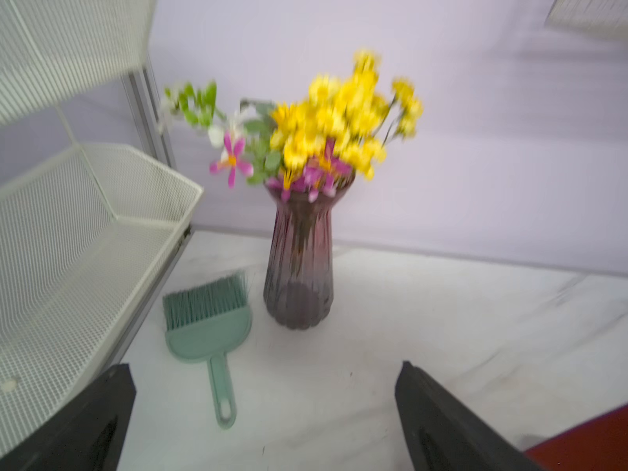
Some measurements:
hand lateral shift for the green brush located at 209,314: Left: 3.8 inches.
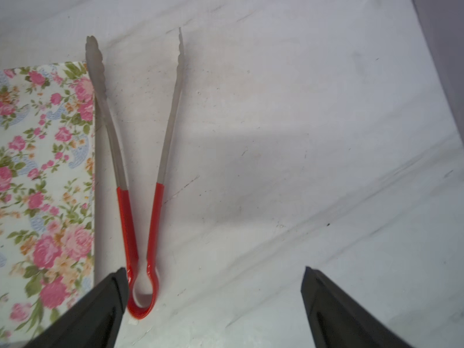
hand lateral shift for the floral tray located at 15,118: Left: 9.8 inches.
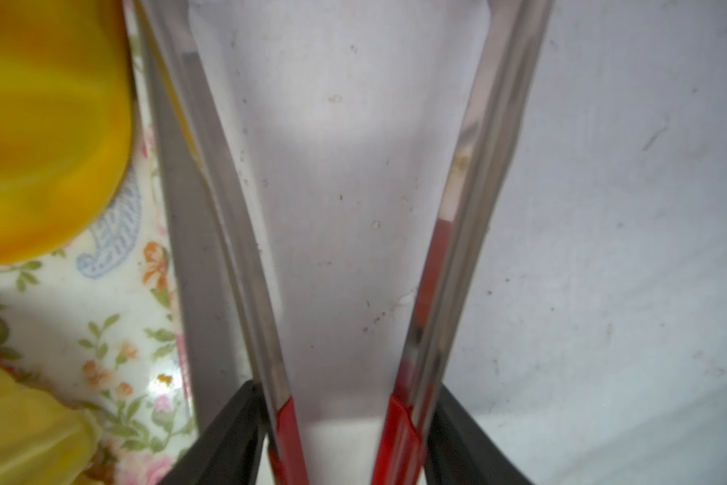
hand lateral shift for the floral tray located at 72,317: Left: 3.4 inches.
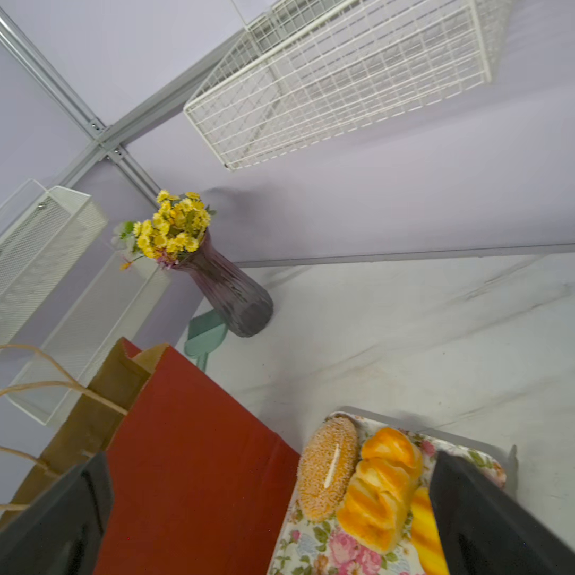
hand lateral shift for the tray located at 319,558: Right: 2.3 inches.
